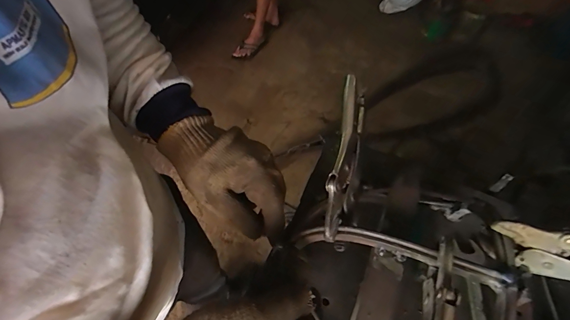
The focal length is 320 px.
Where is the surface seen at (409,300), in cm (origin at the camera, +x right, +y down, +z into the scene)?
(13.5, 15.2, 34.4)

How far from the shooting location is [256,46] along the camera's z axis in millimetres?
1698

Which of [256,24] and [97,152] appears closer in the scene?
[97,152]

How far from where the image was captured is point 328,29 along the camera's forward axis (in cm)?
183.2

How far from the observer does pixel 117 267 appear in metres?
0.228

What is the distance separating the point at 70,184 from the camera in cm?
21.4

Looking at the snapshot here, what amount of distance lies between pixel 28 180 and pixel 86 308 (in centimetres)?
9.1

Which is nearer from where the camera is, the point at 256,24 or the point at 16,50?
the point at 16,50

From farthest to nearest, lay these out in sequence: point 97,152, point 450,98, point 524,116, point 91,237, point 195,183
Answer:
point 450,98
point 524,116
point 195,183
point 97,152
point 91,237

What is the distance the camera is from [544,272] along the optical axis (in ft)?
0.861

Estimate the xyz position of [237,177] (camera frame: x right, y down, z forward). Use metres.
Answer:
(-0.046, 0.017, 0.307)

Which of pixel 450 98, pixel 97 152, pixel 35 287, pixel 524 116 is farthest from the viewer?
pixel 450 98

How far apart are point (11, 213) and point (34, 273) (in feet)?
0.128

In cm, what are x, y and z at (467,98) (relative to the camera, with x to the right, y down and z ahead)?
(91.8, -31.1, 159.1)

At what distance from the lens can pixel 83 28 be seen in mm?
215

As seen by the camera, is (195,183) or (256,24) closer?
(195,183)

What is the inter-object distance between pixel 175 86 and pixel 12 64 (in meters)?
0.163

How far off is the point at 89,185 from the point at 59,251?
0.047 metres

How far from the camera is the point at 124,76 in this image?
1.007ft

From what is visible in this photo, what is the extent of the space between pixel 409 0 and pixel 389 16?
0.162 metres

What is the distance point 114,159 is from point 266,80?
5.002ft

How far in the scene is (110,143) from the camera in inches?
9.73

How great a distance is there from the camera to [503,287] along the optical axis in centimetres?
23.9
